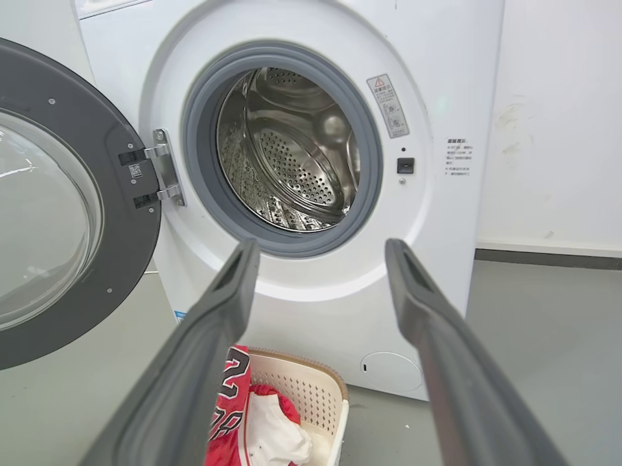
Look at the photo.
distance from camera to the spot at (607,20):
694 millimeters
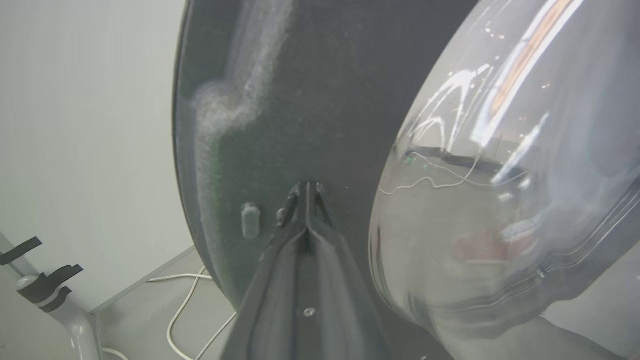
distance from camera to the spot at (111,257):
627 millimeters
